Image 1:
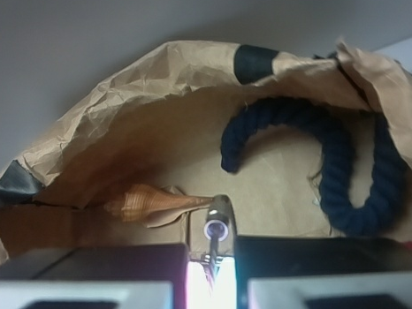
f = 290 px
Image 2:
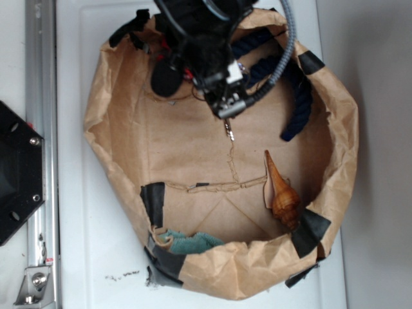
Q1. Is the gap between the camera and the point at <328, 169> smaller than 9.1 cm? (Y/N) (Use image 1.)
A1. N

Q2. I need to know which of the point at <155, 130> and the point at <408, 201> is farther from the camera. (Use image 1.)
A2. The point at <155, 130>

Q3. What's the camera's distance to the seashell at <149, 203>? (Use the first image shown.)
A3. About 20.8 cm

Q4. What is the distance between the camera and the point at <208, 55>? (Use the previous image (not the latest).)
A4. About 13.1 cm

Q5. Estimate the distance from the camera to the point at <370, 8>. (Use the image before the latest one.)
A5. About 17.4 cm

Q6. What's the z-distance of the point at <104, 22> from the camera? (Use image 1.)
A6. About 15.2 cm

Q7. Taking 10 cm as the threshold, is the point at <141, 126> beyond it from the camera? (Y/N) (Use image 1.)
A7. Y

